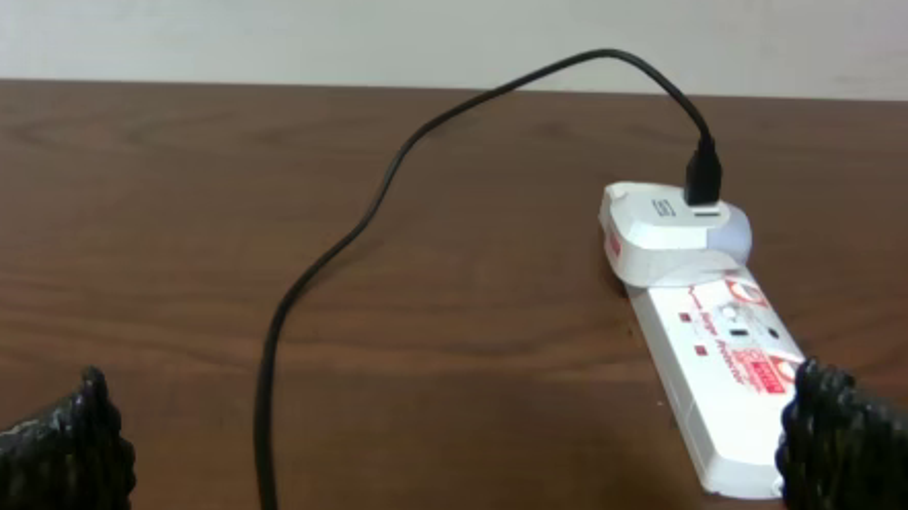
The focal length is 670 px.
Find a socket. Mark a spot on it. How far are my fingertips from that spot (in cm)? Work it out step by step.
Where the fingertips would meet: pixel (442, 449), depth: about 9.5 cm
Socket: pixel (728, 360), depth: about 29.8 cm
Ahead = object depth - fingertip depth = 29.8 - 9.5 = 20.3 cm
Right of the fingertips: about 12.8 cm
Down from the fingertips: about 3.5 cm
Total distance = sqrt(ahead^2 + right^2 + down^2) = sqrt(20.3^2 + 12.8^2 + 3.5^2) = 24.3 cm
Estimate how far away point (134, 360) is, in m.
0.328
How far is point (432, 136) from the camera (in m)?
0.539
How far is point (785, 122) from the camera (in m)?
0.574
